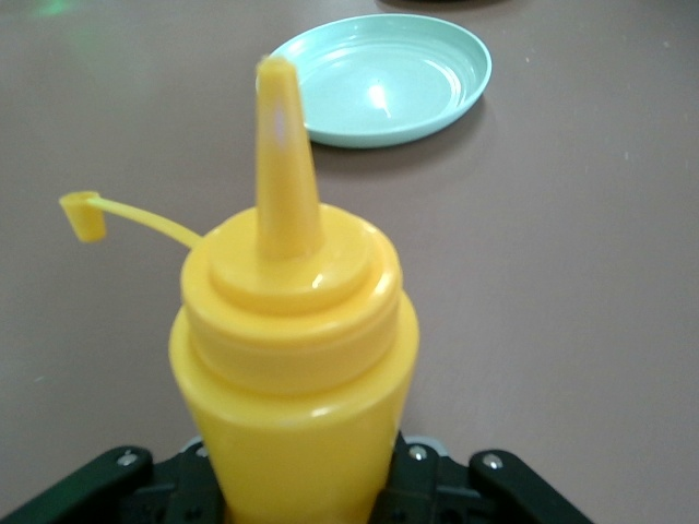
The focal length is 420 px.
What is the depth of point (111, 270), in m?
0.279
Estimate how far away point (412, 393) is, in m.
0.209
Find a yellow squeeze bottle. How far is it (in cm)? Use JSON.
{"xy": [295, 335], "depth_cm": 7.3}
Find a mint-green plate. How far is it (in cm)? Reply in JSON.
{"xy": [387, 79], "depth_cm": 37.9}
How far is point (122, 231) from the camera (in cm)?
30.1
